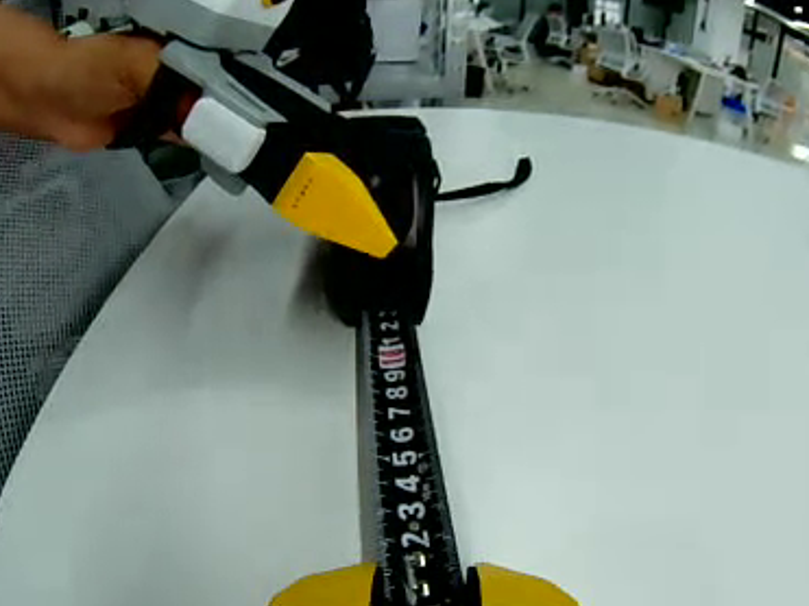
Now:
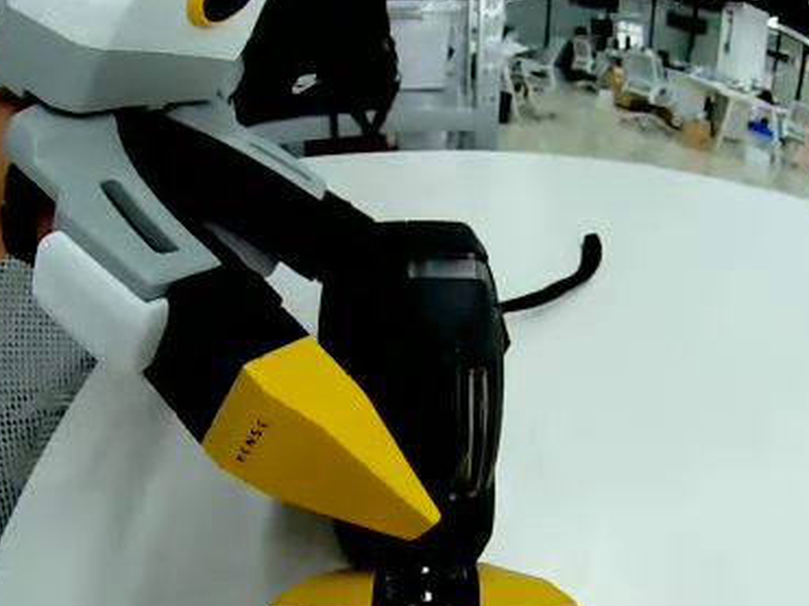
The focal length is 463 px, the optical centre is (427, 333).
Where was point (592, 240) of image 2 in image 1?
[525, 162]
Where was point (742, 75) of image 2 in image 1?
[716, 52]
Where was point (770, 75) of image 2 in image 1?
[746, 53]
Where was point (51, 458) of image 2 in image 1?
[116, 305]
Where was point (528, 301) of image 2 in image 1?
[462, 193]
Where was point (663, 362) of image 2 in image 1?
[571, 235]
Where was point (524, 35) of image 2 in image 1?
[498, 11]
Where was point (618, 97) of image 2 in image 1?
[591, 71]
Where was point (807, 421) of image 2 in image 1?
[692, 279]
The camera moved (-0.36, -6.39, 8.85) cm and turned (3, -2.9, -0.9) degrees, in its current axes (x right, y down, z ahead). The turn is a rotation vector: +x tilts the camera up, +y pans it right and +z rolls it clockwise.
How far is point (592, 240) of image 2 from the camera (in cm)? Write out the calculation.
In image 1: (525, 162)
Lens distortion: too large to triangulate
Depth ≈ 28.8 cm
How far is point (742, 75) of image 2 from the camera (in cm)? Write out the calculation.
In image 1: (716, 52)
Lens distortion: too large to triangulate
Depth ≈ 366.7 cm
